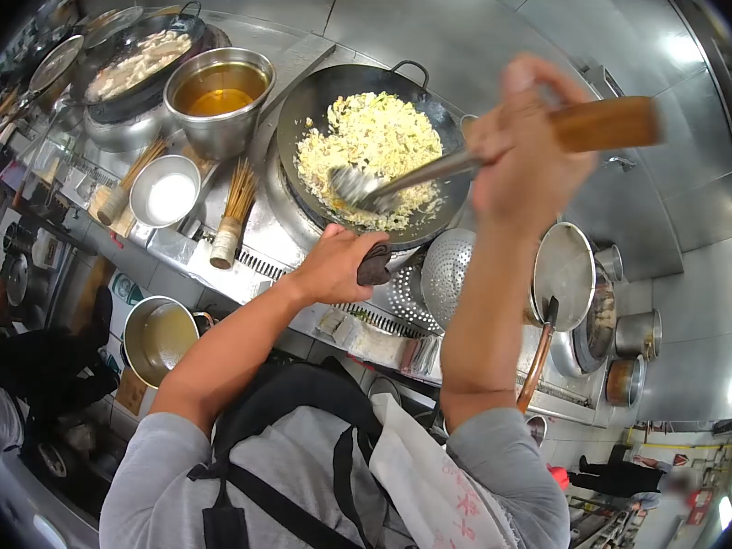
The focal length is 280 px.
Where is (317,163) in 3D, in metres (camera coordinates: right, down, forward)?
(-0.101, -0.232, 0.549)

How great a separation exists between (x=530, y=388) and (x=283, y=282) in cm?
58.5

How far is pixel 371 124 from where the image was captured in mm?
623

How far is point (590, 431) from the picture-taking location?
6.048 ft

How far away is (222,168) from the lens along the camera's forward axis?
2.146ft

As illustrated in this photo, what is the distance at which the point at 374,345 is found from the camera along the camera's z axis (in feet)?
2.03

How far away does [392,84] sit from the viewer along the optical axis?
604 mm

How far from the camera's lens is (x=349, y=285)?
15.76 inches

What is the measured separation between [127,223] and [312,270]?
515 mm

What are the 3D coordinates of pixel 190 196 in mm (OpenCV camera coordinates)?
(-383, -173, 513)

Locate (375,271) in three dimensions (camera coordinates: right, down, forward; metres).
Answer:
(0.014, -0.004, 0.397)

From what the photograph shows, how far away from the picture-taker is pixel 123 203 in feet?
1.50

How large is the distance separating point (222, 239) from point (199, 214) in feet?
0.57

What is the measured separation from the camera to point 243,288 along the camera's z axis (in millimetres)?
563

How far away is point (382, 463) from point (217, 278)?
511 millimetres

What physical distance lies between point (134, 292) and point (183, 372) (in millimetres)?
1295

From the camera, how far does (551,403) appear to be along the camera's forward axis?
2.570 feet
